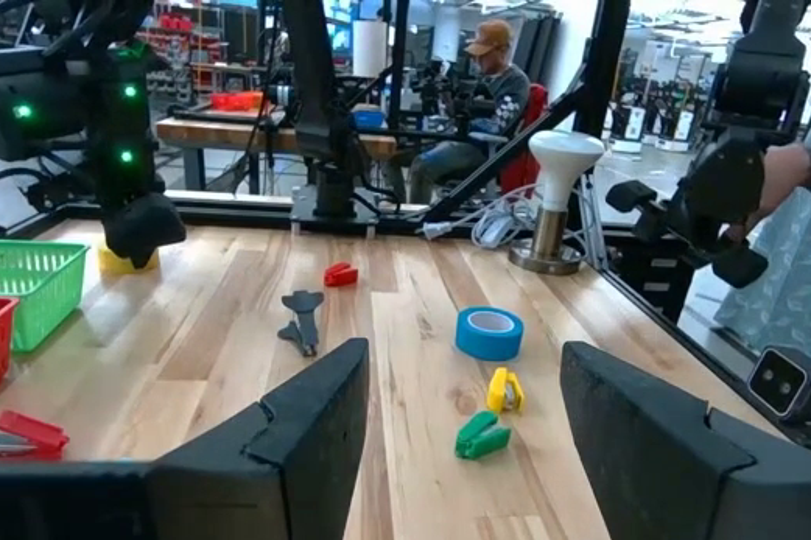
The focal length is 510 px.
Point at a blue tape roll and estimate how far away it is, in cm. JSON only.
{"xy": [489, 327], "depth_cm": 47.5}
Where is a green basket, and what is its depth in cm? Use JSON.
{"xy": [19, 271], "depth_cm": 45.7}
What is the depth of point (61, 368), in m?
0.386
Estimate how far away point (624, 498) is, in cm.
8.0
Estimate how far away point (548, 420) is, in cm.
37.9
